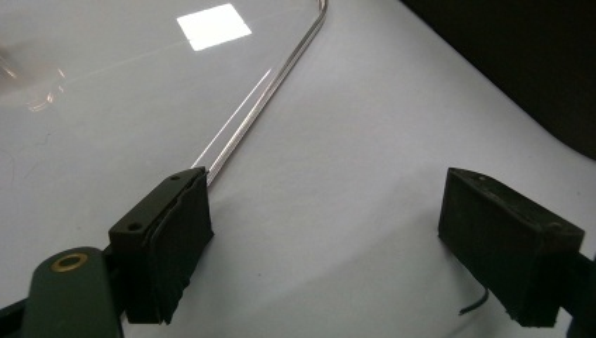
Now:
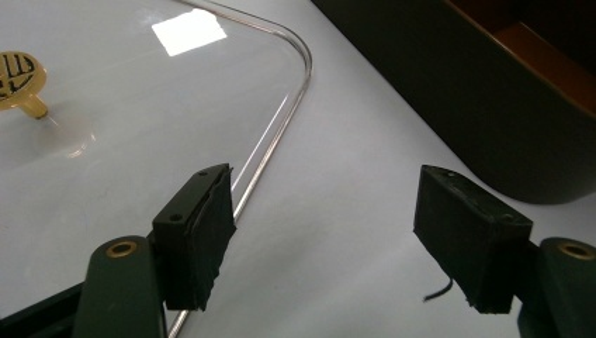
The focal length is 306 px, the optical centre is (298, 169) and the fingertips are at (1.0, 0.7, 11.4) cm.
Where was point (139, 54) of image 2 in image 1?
out of view
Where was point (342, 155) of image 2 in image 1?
[361, 106]
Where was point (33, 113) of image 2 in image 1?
out of view
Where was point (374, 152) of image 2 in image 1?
[405, 104]
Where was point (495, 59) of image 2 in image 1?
out of view
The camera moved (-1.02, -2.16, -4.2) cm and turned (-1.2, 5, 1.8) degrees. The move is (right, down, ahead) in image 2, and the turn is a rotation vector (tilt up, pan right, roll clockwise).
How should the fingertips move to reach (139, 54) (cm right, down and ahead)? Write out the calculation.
Same point in image 1: out of view, so can't triangulate
Estimated depth ~ 19.7 cm
Right of the camera = (x - centre x) * depth / focal length = (139 - 298) * 19.7 / 306 = -10.2 cm
Down from the camera = (y - centre y) * depth / focal length = (54 - 169) * 19.7 / 306 = -7.4 cm
From the fingertips = (right, down, depth) - fingertips = (-10.2, -7.4, 19.7) - (1.0, 0.7, 11.4) = (-11.2, -8.1, 8.3) cm
If I closed now, would that point be between the fingertips? no
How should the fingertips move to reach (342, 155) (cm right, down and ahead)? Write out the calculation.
Same point in image 1: (361, 106)
Lens distortion: small
With the camera's turn undone = (361, 106) rotated by (1.2, -5, -1.8) degrees = (332, 99)
Shift in y = 99 - 155 = -56 px
Pixels from centre = 99 - 169 = -70 px
Depth = (focal length * move down - pixels from centre * move ahead) / shift = (306 * (-2.16) - (-70) * (-4.2)) / (-56) = (-660.96 - 294) / (-56) = -954.96 / (-56) = 17.1 cm
Right of the camera = (x - centre x) * depth / focal length = (342 - 298) * 17.1 / 306 = 2.5 cm
Down from the camera = (y - centre y) * depth / focal length = (155 - 169) * 17.1 / 306 = -0.8 cm
From the fingertips = (right, down, depth) - fingertips = (2.5, -0.8, 17.1) - (1.0, 0.7, 11.4) = (1.5, -1.5, 5.7) cm
If I closed now, would that point be between the fingertips? no
